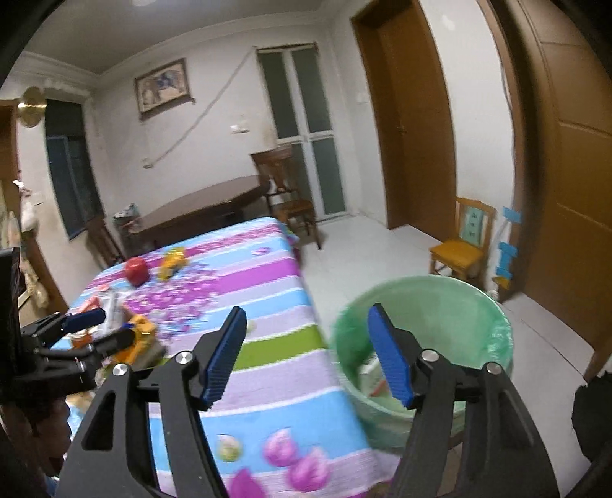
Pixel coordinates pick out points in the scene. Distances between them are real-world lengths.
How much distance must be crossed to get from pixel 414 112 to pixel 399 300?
1723 mm

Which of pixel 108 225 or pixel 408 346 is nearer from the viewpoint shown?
pixel 408 346

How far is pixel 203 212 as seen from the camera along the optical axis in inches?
45.45

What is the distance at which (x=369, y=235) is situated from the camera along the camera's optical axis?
2.069 m

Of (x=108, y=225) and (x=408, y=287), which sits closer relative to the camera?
(x=408, y=287)

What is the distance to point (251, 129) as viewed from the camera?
2008 mm

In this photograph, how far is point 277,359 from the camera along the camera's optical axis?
25.6 cm

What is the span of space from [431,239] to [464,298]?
1.676 metres

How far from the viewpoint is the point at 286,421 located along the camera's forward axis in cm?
18.2

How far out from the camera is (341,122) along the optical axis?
2.151 m

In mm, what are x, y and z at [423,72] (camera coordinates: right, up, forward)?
(818, 1273, 1131)

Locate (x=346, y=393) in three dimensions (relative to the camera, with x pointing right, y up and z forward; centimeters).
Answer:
(3.9, -14.1, 20.7)

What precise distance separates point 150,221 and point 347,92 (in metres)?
2.114

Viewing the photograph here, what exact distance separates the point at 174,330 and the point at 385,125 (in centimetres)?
200.5

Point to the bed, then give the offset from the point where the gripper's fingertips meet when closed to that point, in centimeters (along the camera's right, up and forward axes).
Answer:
(268, 344), offset (-5.0, -7.8, 15.0)

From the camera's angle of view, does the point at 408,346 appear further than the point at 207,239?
No

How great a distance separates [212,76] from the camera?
1665mm

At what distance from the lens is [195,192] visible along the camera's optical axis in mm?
1957
